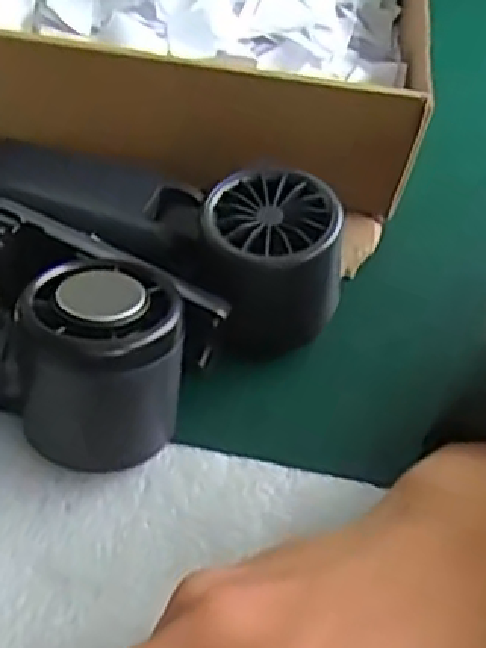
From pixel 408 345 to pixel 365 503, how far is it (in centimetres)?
8.4

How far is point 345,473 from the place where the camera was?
1.059 ft

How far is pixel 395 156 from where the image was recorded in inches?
14.92

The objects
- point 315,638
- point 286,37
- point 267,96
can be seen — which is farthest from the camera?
point 286,37

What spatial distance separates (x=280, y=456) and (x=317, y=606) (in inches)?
4.26

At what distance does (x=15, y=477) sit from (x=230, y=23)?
0.739ft

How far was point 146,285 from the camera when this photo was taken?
29.9 centimetres

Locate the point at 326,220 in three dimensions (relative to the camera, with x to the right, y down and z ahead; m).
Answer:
(0.031, -0.039, 0.326)

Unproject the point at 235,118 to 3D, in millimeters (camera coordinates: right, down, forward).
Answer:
(-3, -88, 368)

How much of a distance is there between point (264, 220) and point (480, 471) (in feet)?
0.40

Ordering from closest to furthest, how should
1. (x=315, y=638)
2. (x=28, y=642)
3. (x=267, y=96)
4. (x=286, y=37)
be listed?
1. (x=315, y=638)
2. (x=28, y=642)
3. (x=267, y=96)
4. (x=286, y=37)

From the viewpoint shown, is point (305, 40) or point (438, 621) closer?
point (438, 621)

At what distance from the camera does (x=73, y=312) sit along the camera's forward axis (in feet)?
0.92

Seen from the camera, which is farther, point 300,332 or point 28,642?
point 300,332

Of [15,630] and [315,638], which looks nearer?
[315,638]

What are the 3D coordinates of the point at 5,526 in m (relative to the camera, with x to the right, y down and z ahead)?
(-0.078, 0.066, 0.289)

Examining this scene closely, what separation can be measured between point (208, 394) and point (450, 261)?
145 mm

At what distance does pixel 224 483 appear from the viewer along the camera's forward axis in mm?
308

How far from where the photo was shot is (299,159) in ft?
1.26

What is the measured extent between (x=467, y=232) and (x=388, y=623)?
247 millimetres

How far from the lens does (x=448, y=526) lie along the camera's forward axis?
0.795 feet

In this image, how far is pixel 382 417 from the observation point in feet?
1.15

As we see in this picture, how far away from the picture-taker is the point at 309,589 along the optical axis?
0.22 meters
